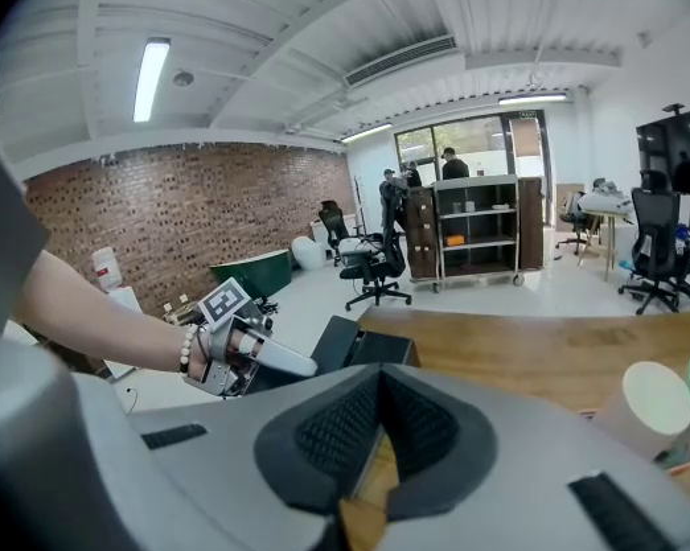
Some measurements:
The camera is separated from point [434, 197] by 1.5 meters.
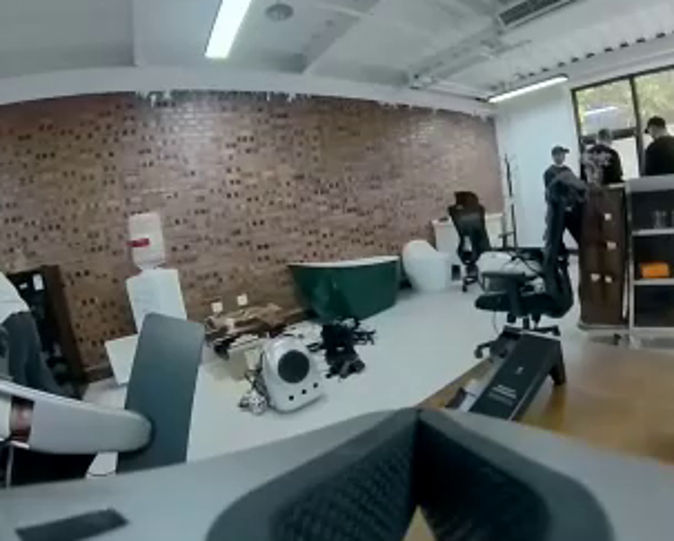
The camera is separated from point [441, 219] by 4.3 meters.
